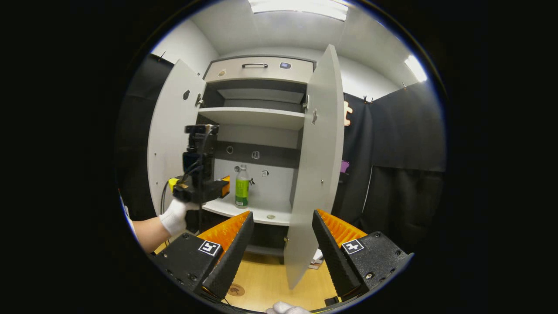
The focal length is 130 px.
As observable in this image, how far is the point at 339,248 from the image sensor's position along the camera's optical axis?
69 mm

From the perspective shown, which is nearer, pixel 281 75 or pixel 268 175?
pixel 281 75

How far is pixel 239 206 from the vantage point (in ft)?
1.889

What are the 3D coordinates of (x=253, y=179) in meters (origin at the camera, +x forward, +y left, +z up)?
(0.737, 0.143, -0.079)

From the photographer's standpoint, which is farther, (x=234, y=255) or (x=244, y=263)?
(x=244, y=263)

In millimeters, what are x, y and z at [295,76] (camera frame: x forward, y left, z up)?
(425, -71, 444)

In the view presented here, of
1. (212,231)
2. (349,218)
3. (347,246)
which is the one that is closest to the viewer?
(347,246)

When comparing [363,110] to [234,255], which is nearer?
[234,255]

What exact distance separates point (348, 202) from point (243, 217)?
3.849 ft

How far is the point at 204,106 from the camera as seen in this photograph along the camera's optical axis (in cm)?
49.1

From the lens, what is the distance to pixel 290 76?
426 mm

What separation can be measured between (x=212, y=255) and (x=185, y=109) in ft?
1.836

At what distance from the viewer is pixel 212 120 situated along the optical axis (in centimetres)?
59.4

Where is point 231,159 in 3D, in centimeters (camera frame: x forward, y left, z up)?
(72.5, 27.3, 5.0)

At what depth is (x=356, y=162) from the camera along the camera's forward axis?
101.9cm

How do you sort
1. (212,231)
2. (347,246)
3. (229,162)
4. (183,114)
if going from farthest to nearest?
1. (229,162)
2. (183,114)
3. (212,231)
4. (347,246)

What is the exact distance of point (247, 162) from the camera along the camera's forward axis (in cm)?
72.8

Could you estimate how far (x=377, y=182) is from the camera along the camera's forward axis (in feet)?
3.013

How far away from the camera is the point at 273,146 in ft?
2.361

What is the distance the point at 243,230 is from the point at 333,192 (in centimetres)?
16.0

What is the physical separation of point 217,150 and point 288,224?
1.976 ft

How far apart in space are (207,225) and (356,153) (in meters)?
1.263

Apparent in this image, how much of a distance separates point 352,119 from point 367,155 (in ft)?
1.327
